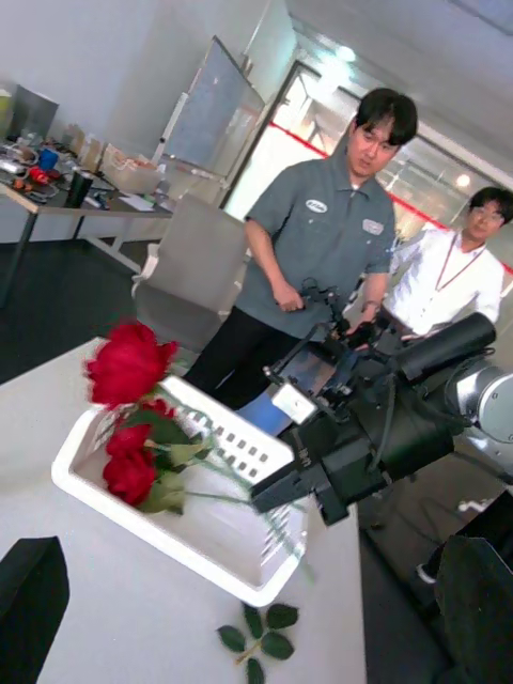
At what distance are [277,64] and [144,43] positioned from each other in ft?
7.614

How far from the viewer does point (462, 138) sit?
185.37 inches

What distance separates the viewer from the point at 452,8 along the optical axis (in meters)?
2.965

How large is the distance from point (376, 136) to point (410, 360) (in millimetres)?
1044

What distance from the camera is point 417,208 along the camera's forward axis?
15.477 ft

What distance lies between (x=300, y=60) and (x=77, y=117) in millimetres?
3257

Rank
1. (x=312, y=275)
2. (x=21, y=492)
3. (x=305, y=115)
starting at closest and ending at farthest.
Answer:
(x=21, y=492) → (x=312, y=275) → (x=305, y=115)

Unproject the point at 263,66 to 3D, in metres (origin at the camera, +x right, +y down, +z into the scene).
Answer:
(0.093, -2.794, 4.204)

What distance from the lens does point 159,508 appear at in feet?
2.145

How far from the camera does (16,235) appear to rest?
2742 mm

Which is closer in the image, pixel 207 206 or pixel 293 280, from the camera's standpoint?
pixel 293 280

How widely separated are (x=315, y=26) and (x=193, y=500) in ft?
16.212

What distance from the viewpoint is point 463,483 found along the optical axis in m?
3.457

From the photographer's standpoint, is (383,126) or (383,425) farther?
(383,126)

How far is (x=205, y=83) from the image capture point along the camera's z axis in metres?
3.357

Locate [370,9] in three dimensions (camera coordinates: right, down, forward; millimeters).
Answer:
(968, -2786, 3458)

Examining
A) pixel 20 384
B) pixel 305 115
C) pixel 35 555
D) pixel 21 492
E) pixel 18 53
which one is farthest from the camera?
pixel 305 115

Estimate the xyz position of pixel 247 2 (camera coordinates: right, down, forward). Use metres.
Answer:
(-0.055, -2.738, 3.334)

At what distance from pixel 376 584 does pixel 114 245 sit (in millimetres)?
3116

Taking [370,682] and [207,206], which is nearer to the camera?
[370,682]

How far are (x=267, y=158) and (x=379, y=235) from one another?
12.403ft

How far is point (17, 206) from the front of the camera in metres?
2.619

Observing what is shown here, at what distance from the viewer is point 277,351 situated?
1.646 metres
